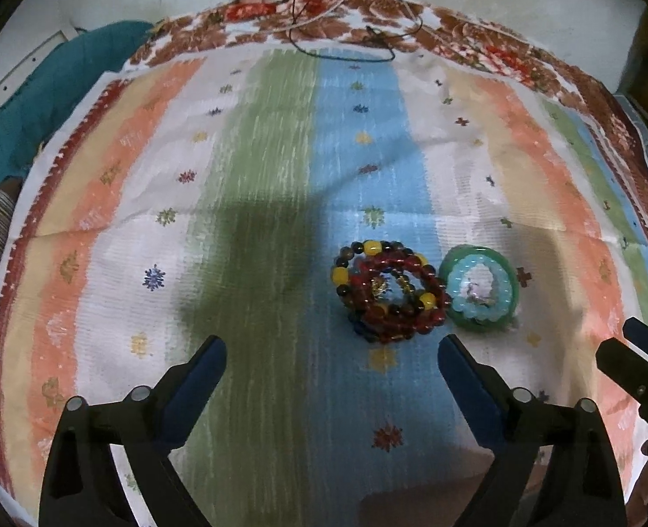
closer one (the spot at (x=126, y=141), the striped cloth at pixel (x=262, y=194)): the striped cloth at pixel (x=262, y=194)
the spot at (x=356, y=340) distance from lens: 18.9 centimetres
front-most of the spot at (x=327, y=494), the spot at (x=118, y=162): the spot at (x=327, y=494)
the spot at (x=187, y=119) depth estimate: 29.3 centimetres
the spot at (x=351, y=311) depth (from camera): 19.4 centimetres
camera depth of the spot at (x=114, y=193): 24.0 centimetres
